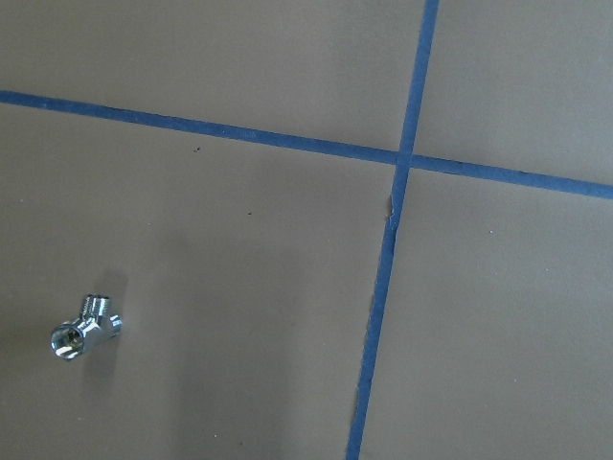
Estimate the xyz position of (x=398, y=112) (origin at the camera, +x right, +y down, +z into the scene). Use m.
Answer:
(0.070, -0.089, 0.338)

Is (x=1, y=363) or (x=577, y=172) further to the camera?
(x=1, y=363)

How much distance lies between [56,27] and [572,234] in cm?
43.3

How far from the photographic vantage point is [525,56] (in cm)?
33.3

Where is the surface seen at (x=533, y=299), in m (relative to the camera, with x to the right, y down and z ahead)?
(0.169, 0.053, 0.331)

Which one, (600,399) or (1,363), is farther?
(1,363)

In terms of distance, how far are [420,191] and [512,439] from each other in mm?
199

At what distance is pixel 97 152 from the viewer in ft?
1.15

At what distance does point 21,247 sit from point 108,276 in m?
0.08

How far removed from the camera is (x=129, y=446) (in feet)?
1.14

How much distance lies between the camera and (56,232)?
0.35 meters

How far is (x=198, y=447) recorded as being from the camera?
1.132 feet

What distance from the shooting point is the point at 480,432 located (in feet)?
1.09

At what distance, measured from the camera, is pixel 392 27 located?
1.112 ft

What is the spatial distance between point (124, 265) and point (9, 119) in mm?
152

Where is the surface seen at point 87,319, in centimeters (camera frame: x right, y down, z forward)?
(-15.6, 6.5, 31.4)

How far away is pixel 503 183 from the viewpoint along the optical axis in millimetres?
333

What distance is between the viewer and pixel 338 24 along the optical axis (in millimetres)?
341

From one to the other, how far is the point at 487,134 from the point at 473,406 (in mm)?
205

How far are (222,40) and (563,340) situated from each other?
346 mm
